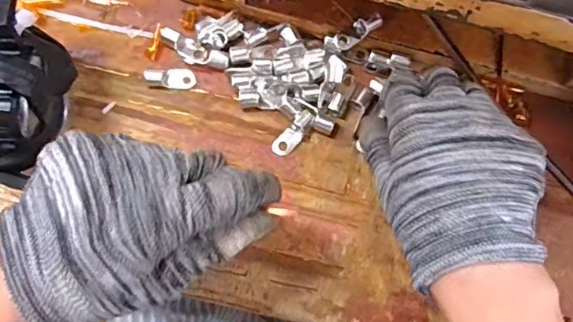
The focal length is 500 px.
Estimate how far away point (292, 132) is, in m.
0.32
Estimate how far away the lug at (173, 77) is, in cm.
32.6
